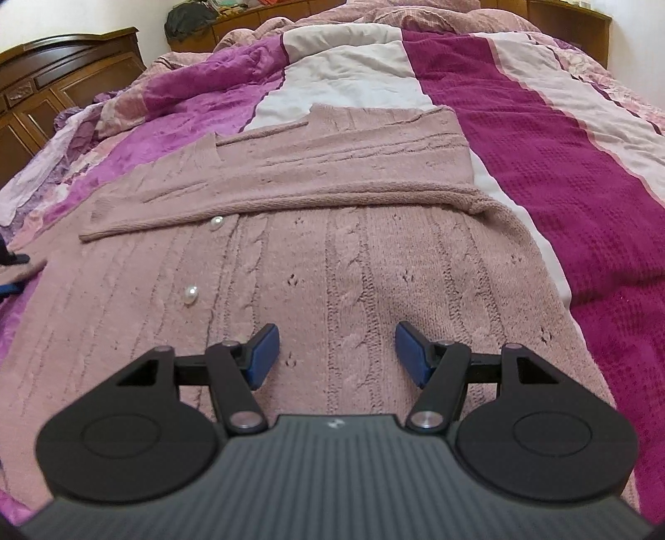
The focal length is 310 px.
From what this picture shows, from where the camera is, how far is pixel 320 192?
232 mm

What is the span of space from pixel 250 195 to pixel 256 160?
0.260 feet

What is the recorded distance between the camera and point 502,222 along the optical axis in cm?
17.9

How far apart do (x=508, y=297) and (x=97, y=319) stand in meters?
0.288

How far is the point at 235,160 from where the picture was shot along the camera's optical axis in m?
0.325

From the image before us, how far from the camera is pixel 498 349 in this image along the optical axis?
135mm

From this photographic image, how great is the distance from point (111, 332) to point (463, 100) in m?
0.471

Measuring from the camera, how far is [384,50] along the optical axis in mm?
533

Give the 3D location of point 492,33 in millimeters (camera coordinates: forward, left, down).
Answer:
(613, -430, -626)

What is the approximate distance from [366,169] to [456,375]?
21.2 cm

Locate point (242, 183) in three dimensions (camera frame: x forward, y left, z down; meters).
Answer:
(0.268, 0.087, -0.068)

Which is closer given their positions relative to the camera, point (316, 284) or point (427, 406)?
point (427, 406)

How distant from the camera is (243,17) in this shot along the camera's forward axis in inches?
68.01

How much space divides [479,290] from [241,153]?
12.34 inches

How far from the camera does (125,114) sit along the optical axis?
2.097 ft

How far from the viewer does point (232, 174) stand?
0.927ft

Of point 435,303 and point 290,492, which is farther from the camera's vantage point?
point 435,303

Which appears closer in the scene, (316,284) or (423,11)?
(316,284)

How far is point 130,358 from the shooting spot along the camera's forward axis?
16.1cm

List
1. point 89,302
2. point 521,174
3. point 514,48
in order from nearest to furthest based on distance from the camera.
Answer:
point 89,302 → point 521,174 → point 514,48

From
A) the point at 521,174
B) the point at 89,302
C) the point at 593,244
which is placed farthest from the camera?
the point at 521,174

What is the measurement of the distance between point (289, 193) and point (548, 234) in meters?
0.196

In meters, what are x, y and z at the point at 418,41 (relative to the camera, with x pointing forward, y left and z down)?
(0.509, -0.165, -0.447)
